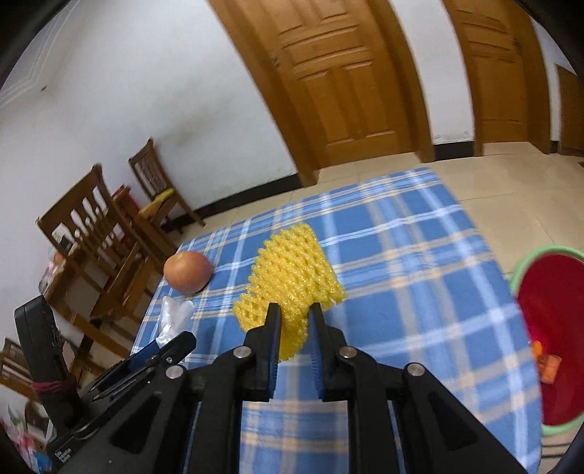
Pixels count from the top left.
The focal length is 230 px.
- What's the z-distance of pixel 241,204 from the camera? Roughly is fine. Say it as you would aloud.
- one hundred eighty centimetres
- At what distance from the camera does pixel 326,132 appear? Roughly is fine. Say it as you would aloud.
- one hundred forty-seven centimetres
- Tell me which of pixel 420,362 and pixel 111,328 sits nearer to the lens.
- pixel 420,362
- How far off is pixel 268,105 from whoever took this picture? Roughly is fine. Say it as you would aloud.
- one hundred seventeen centimetres
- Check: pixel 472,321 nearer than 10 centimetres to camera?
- no
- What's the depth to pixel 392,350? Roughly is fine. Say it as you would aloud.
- seventeen centimetres
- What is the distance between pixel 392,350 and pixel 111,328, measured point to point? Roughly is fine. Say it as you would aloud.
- one hundred thirty-eight centimetres
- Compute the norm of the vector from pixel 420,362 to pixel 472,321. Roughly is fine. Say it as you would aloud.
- six centimetres
